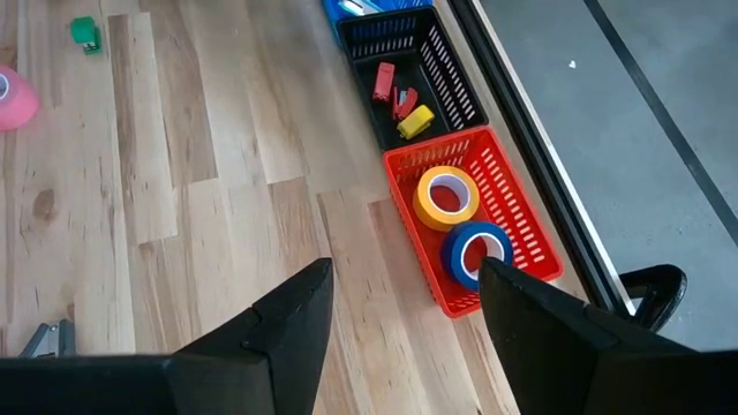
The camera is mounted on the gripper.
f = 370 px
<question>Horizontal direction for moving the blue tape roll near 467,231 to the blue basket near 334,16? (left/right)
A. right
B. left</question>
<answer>B.</answer>
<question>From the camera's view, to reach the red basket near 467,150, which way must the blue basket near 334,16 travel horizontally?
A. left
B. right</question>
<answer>B.</answer>
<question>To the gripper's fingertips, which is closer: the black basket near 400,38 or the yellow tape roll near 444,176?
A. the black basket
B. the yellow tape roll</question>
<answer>B.</answer>
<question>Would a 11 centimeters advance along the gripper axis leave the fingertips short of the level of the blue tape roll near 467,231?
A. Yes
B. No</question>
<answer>A.</answer>
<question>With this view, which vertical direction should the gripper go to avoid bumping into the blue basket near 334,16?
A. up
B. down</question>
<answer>B.</answer>
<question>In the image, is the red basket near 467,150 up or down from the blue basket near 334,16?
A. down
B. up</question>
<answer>A.</answer>
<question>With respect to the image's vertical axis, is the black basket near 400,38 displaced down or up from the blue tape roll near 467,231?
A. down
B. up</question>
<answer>B.</answer>
